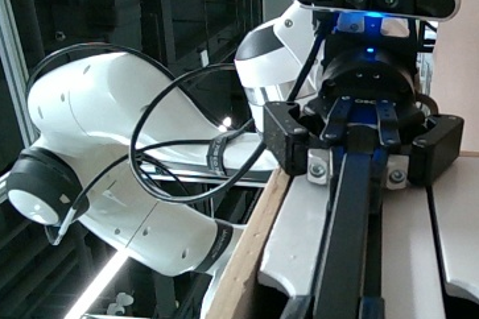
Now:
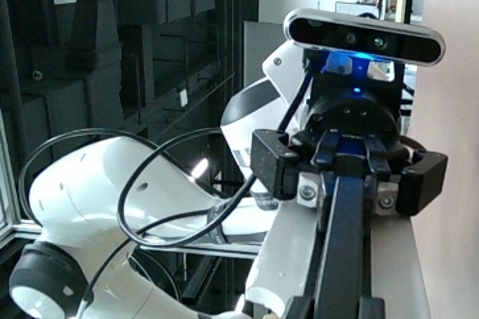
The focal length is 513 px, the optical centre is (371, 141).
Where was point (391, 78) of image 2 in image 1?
moved
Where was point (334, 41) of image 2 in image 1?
moved
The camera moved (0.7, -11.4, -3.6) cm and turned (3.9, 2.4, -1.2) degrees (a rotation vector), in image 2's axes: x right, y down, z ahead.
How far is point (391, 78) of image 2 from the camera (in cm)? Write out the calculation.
Match in image 1: it moved, so can't triangulate
Estimated depth ~ 34.4 cm
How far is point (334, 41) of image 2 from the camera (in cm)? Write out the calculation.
Match in image 1: it moved, so can't triangulate
Estimated depth ~ 33.0 cm
